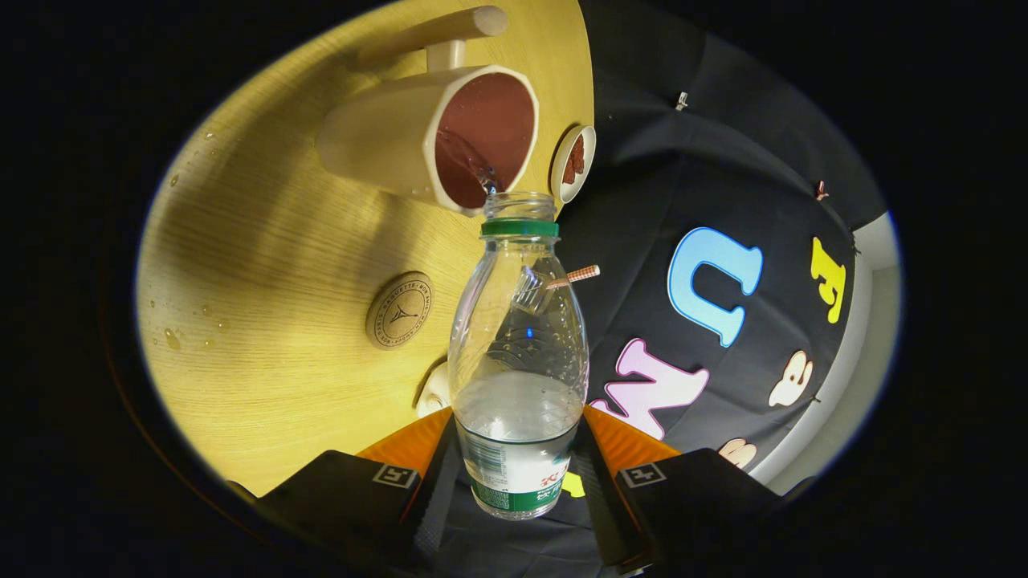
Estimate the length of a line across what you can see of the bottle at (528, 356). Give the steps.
Real size ≈ 5.5 cm
Edge pixels: (449, 356), (587, 356)
Apparent size = 587 - 449 = 138 px
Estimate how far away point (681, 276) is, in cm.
59.1
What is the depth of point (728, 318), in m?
0.558
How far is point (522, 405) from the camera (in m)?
0.093
